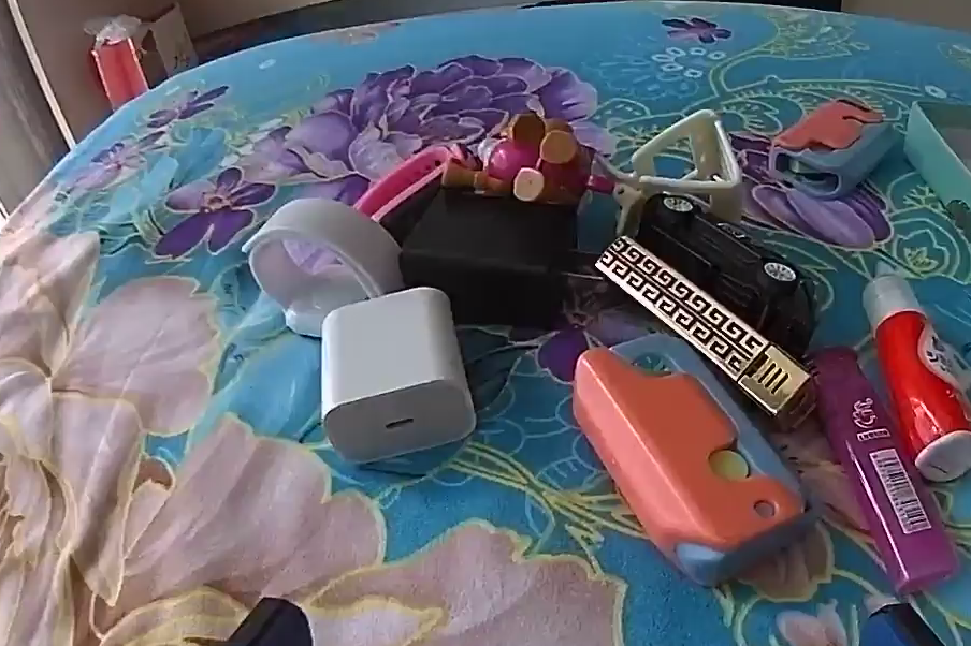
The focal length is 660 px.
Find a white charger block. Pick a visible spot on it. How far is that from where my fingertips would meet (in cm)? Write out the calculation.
Where the fingertips would meet: at (579, 582), depth: about 13.1 cm
White charger block: at (397, 393), depth: about 17.2 cm
Forward = object depth - fingertip depth = 17.2 - 13.1 = 4.1 cm
Right of the fingertips: about -4.9 cm
Down from the fingertips: about -4.0 cm
Straight-line distance = sqrt(forward^2 + right^2 + down^2) = sqrt(4.1^2 + (-4.9)^2 + (-4.0)^2) = 7.5 cm
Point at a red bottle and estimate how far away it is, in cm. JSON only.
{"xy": [935, 416], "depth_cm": 16.2}
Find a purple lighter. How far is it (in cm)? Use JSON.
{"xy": [917, 553], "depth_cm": 14.9}
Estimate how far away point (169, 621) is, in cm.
15.4
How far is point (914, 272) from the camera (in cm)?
23.0
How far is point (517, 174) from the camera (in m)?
0.202
